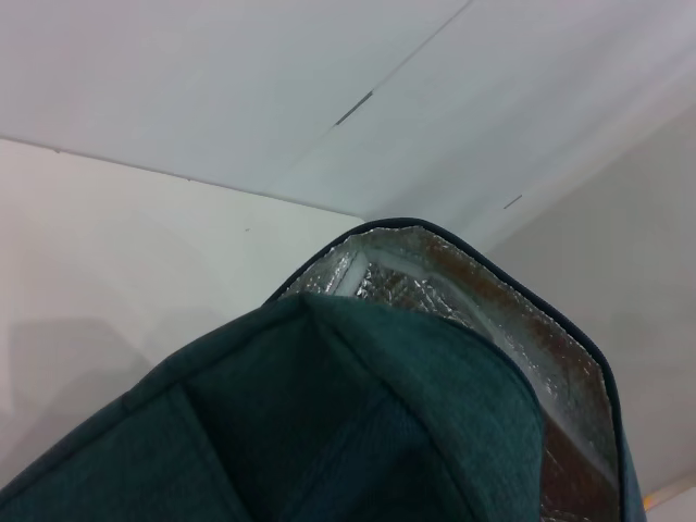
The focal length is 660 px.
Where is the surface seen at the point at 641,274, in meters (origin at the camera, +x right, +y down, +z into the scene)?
(0.631, 0.022, 1.406)

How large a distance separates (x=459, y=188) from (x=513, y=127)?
0.454 ft

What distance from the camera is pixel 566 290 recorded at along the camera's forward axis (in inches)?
56.96

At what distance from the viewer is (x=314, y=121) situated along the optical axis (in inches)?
22.53

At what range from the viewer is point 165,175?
53.4 centimetres

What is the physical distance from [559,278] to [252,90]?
1.116 meters

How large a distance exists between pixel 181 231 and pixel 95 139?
3.54 inches

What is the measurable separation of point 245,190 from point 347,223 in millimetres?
219

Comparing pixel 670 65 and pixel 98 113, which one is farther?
pixel 670 65

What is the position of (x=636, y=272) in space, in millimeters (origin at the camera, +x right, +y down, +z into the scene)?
(623, 17, 1408)

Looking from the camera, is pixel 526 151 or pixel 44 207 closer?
pixel 44 207

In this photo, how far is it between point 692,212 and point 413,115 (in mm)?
963

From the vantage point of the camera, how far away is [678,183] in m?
1.375

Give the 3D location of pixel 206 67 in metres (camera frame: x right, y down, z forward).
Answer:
(-0.088, -0.129, 0.436)

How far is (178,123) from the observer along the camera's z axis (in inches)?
18.83

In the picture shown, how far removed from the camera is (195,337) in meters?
0.430

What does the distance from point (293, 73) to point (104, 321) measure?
230mm

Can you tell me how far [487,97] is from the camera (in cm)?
71.6

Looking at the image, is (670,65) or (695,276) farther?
(695,276)

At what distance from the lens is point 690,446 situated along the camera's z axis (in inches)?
55.44

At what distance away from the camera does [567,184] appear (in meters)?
1.339

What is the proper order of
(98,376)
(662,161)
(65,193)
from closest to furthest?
(98,376), (65,193), (662,161)

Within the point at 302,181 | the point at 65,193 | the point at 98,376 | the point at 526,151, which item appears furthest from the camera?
the point at 526,151
